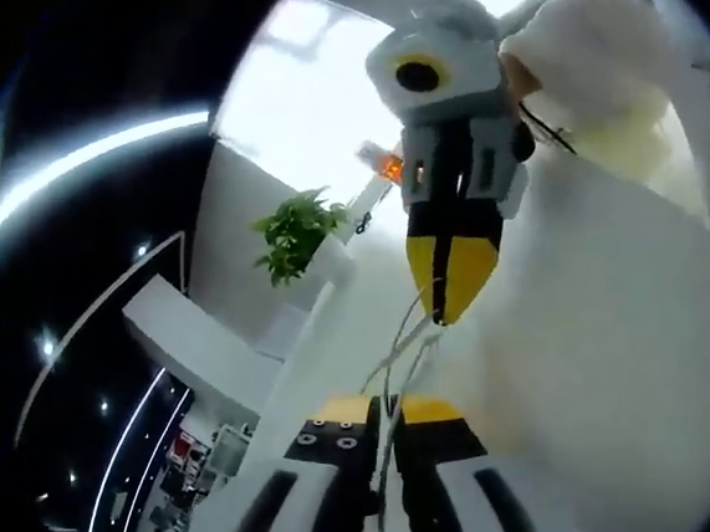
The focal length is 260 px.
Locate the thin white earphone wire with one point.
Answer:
[408, 332]

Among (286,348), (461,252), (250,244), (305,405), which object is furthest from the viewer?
(250,244)

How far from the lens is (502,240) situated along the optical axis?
0.16 m

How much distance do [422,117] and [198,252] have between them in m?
3.60

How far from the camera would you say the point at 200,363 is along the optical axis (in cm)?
228.1

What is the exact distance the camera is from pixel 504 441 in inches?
2.93

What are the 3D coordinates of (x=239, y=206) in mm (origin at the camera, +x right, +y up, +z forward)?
(-1258, 634, 2573)

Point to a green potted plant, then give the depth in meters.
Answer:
(299, 233), 0.804 meters

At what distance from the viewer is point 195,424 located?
11.231ft

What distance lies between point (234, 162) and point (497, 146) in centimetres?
277.4

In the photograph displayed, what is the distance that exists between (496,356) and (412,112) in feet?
0.47

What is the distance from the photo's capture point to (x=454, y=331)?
15.7 cm

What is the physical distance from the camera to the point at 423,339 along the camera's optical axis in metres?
0.19

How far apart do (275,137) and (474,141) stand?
243.9cm

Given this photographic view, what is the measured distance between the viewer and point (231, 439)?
155.5cm

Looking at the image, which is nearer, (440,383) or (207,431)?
(440,383)

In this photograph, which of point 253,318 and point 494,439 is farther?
point 253,318

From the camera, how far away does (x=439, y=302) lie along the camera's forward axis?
131 millimetres

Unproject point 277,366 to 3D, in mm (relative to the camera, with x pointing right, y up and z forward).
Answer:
(-904, -1142, 2757)
